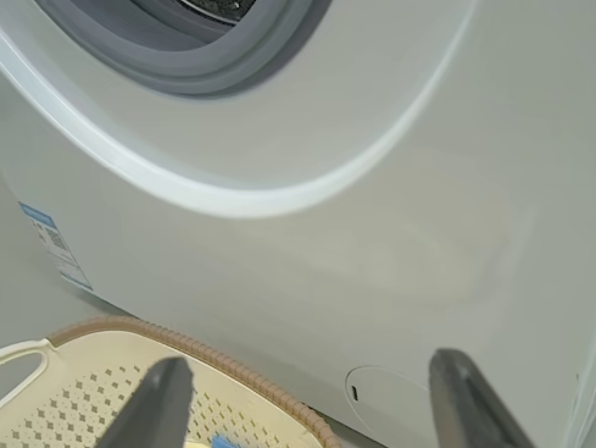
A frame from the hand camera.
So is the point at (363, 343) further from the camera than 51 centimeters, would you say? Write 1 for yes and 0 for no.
0
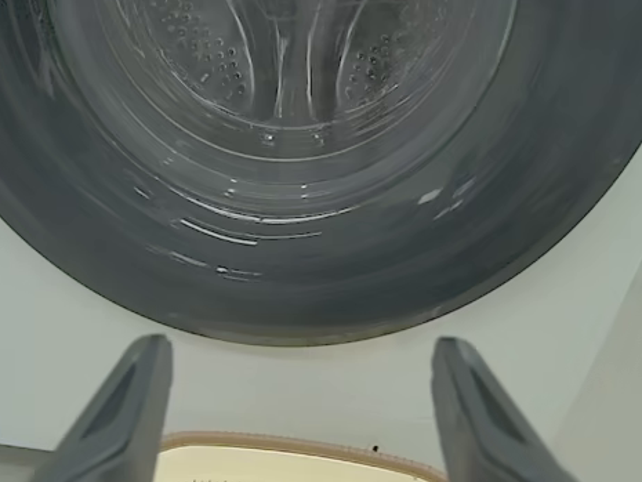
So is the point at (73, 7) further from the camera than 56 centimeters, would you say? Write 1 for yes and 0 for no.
0
